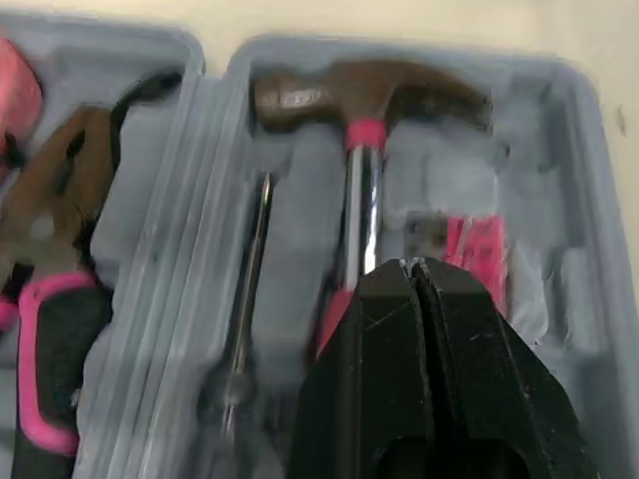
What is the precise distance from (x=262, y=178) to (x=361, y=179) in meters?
0.030

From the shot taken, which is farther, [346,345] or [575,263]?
[575,263]

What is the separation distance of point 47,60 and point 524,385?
17.7cm

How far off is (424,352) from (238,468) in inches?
3.04

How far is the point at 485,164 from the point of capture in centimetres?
15.3

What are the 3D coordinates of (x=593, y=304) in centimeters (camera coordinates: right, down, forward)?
(7.0, 1.7, 13.3)

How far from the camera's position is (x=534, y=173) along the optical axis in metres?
0.166

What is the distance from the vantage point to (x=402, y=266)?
0.089 metres

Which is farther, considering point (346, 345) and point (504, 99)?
point (504, 99)

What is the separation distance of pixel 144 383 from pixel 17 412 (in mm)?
28

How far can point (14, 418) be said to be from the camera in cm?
13.6

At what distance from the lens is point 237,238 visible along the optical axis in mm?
145

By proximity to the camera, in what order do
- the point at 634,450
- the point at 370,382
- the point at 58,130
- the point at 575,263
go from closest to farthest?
the point at 370,382
the point at 634,450
the point at 575,263
the point at 58,130

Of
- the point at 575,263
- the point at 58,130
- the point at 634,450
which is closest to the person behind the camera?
the point at 634,450

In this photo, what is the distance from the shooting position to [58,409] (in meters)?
0.125

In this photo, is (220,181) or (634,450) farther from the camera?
(220,181)

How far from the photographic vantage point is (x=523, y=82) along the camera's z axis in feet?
0.553

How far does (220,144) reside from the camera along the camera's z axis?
6.08 inches

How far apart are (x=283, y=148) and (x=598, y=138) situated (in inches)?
3.68

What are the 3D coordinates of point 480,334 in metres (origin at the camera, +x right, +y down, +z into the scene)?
(0.020, 0.012, 0.067)

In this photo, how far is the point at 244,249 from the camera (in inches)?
5.75

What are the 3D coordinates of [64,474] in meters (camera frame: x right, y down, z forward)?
(-0.055, 0.051, 0.121)

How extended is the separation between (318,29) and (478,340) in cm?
16.7
